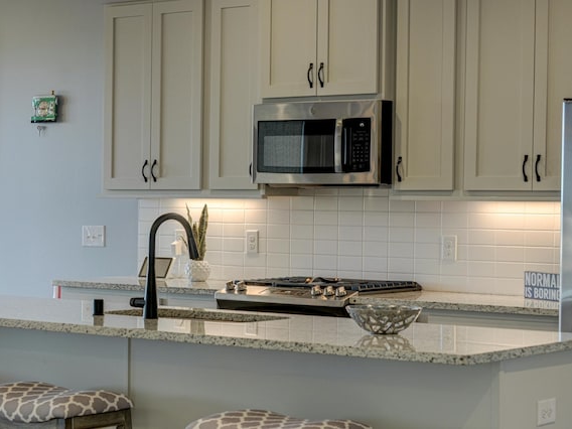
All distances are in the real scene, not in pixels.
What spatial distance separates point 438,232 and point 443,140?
0.55 metres

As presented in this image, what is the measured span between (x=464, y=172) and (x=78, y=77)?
8.35 ft

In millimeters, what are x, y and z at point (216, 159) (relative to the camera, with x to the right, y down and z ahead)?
(-361, -283, 5070)

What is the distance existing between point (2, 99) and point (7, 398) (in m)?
3.50

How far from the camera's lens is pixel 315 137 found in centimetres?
474

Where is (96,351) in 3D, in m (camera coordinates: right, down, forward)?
(-0.64, 0.46, 3.29)

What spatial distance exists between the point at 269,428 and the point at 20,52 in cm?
412

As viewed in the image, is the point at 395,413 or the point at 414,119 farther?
the point at 414,119

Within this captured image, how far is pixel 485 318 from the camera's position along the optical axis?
4184mm

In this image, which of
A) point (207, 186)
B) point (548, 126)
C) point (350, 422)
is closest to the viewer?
point (350, 422)

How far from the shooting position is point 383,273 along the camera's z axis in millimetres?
4968

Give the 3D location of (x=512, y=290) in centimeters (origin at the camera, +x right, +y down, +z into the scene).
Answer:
(107, 36, 466)

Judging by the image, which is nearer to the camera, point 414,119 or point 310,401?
point 310,401

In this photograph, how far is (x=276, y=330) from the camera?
298cm

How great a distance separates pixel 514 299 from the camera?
14.6 ft

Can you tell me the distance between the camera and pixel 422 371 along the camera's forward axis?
9.05ft

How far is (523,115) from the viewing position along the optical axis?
4.33 meters

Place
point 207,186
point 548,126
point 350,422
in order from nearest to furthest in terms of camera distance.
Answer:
1. point 350,422
2. point 548,126
3. point 207,186

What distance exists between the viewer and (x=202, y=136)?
5.12 m

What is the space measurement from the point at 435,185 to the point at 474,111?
0.38 meters

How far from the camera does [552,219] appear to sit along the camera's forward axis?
15.0 feet

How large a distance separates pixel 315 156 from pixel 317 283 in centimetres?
61

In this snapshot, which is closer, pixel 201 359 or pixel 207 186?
pixel 201 359
